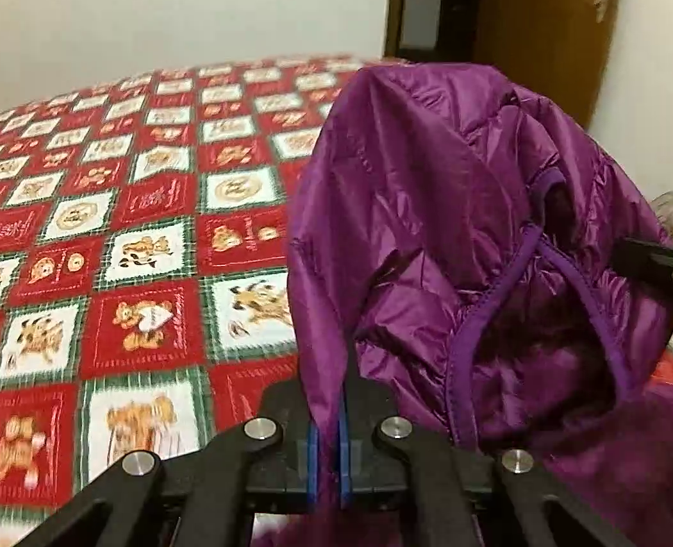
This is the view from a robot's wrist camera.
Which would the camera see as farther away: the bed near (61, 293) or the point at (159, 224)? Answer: the point at (159, 224)
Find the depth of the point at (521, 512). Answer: 5.5 centimeters
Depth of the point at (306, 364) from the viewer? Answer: 9.7 centimeters
